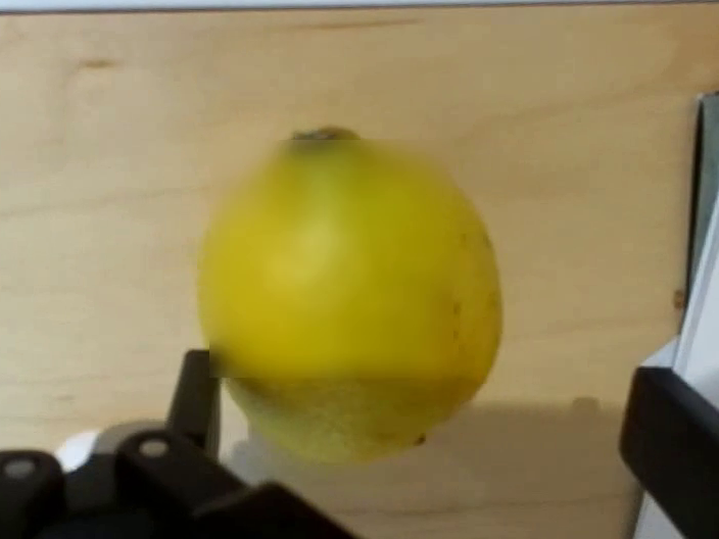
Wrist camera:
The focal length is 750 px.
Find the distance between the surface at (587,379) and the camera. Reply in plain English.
The surface at (587,379) sits about 9.2in away.
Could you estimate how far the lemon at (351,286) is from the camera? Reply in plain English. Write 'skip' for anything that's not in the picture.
About 5.9in from the camera.
